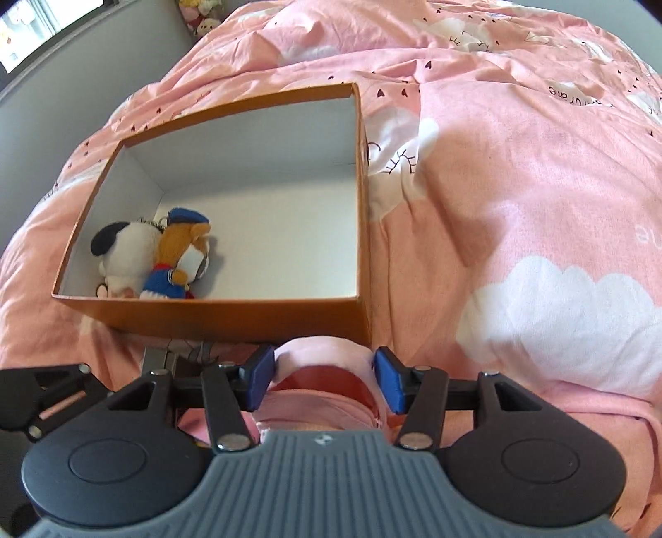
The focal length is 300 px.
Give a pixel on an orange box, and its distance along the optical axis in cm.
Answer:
[232, 317], 20.3 cm

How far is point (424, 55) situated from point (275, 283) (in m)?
0.41

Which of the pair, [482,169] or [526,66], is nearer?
[482,169]

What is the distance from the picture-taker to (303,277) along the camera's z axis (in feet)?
0.98

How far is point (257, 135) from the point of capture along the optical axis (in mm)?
311

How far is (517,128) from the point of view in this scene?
0.22 meters

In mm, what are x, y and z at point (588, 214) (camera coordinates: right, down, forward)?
(187, -46, 157)

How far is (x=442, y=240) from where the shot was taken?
262mm

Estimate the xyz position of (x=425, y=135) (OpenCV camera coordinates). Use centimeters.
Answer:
(10.7, -15.2, 29.1)

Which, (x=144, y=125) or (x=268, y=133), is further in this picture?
(x=144, y=125)

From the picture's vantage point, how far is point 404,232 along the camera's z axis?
11.70 inches

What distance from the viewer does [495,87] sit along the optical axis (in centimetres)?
25.8

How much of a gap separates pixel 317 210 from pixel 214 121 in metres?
0.15

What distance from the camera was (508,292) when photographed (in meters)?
0.17

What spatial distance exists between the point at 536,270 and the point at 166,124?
37.6cm

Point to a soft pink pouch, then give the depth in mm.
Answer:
(327,360), 126 mm

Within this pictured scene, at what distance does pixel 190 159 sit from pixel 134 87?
4.767 ft

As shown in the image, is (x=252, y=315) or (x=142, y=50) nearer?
(x=252, y=315)

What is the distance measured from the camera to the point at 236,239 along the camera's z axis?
1.093 feet
